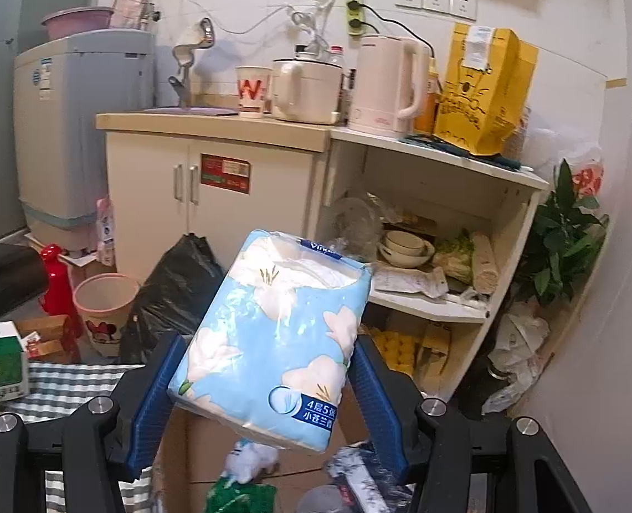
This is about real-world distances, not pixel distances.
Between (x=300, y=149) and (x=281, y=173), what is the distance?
7.3 centimetres

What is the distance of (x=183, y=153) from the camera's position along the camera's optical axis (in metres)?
0.80

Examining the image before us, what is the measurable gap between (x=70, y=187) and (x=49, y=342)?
51.7cm

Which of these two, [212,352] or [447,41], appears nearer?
[212,352]

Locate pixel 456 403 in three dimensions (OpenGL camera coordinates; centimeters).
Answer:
(50.3, -50.7, -104.8)

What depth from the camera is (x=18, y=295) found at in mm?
106

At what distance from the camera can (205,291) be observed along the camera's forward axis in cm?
78.7

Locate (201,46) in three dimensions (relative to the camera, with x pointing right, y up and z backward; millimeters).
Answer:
(-361, 710, -949)

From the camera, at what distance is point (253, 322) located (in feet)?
0.34

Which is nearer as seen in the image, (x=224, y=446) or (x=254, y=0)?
(x=224, y=446)

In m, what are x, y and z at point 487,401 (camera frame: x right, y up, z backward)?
(0.570, -0.462, -0.939)

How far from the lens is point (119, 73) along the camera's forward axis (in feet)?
2.99

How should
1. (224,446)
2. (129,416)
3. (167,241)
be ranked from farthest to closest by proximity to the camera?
(167,241), (224,446), (129,416)

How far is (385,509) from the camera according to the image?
0.24 m

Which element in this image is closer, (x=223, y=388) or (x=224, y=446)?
(x=223, y=388)

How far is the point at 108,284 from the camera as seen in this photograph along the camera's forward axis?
3.389 feet

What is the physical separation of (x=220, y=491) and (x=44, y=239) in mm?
1254

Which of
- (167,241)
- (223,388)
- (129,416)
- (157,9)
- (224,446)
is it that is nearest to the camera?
(129,416)

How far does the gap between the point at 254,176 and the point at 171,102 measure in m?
0.72

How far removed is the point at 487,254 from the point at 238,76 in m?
0.78

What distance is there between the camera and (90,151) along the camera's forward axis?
908mm

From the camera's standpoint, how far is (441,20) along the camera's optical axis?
0.81 m

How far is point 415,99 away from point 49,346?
1.09m
